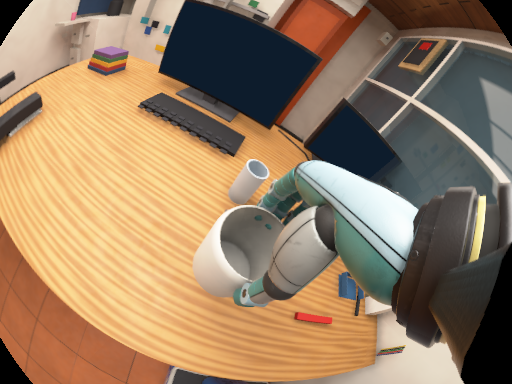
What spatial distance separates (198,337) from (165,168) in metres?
0.450

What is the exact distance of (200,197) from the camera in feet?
1.579

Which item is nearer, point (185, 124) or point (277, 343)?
point (277, 343)

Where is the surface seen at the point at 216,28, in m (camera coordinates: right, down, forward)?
(-0.165, -0.684, 0.505)

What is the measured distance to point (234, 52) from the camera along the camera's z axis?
22.78 inches

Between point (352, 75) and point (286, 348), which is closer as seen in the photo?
point (286, 348)

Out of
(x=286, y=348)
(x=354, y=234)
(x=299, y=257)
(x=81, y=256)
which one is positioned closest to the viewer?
(x=354, y=234)

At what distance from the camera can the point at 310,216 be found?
8.8 cm

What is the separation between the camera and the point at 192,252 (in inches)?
15.05

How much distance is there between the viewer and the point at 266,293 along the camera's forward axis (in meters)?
0.109

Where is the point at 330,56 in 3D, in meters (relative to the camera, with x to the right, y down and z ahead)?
(1.015, -1.845, 1.770)

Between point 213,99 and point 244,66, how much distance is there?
0.760ft

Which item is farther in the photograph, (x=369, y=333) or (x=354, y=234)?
(x=369, y=333)

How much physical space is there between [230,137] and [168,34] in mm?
2192

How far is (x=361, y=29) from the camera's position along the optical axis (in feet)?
4.498

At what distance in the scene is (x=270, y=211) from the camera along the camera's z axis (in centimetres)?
21.5

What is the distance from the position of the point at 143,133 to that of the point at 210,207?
35.3 centimetres

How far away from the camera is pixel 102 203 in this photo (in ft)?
1.041

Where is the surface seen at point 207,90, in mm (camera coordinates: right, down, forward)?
(-229, -479, 721)

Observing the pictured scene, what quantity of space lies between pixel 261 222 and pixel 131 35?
3164 mm

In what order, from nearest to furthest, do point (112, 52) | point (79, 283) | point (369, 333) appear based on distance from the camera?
point (79, 283) < point (369, 333) < point (112, 52)

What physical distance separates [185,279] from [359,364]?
2.311 ft

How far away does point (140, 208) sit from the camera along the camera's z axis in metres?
0.371
